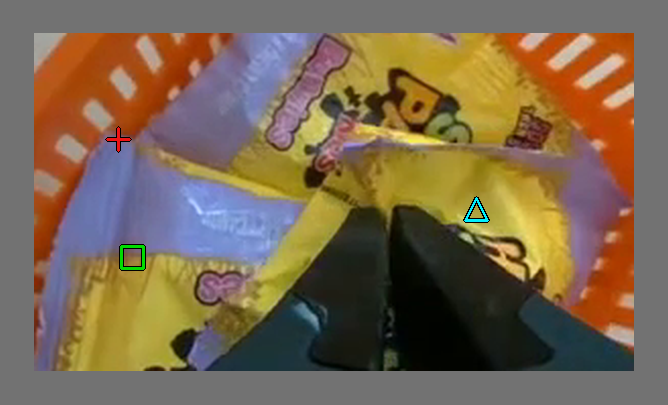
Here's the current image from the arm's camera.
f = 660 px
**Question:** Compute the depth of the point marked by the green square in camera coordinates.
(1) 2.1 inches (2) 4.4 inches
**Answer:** 2

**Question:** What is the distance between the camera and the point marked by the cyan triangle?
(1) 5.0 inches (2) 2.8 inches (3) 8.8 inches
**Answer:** 1

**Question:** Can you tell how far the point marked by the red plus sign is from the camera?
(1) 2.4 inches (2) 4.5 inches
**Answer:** 2

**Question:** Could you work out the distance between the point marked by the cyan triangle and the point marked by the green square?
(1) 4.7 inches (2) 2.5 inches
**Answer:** 2

